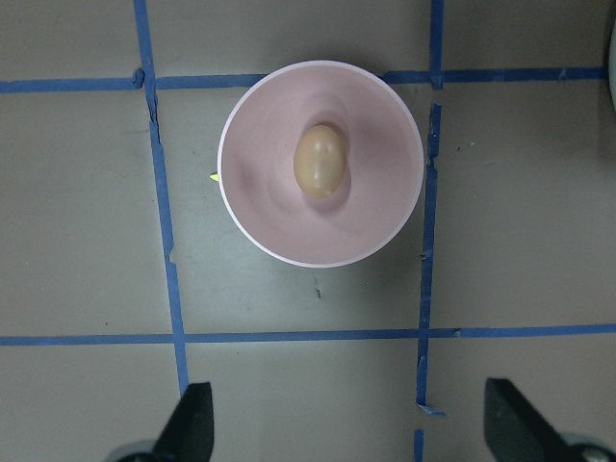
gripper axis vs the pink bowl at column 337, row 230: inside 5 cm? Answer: yes
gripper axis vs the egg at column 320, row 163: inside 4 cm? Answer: no
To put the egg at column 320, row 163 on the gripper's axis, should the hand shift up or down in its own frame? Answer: up
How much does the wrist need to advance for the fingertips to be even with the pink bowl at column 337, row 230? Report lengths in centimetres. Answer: 22 cm
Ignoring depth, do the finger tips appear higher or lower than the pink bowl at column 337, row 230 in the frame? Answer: lower
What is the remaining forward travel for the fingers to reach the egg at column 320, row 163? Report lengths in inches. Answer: 8 in
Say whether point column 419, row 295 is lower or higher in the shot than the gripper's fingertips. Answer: higher
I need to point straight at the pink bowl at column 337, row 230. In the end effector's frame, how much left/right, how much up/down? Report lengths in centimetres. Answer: right 1 cm; up 4 cm
